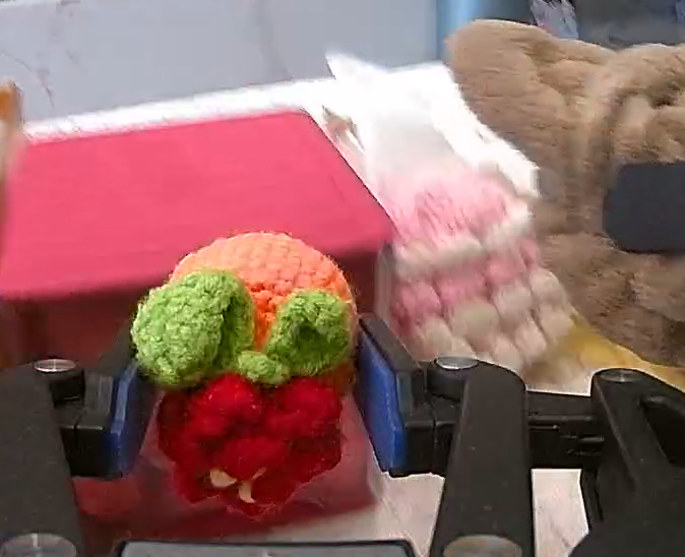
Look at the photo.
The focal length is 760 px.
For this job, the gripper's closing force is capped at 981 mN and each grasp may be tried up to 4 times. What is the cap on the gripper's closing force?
981 mN

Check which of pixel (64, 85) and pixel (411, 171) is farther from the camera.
pixel (64, 85)

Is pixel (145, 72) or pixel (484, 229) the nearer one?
pixel (484, 229)

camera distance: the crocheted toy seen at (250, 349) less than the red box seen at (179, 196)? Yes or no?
yes

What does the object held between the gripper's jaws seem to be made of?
It seems to be made of crocheted yarn.

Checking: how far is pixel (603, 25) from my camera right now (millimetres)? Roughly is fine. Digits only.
2316

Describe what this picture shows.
A black gripper with blue pads holds an orange, green and red crocheted item in front of a red box, with a pink and white knitted-looking item and something brown and fluffy behind it.

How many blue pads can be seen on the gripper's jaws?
There are two blue pads.

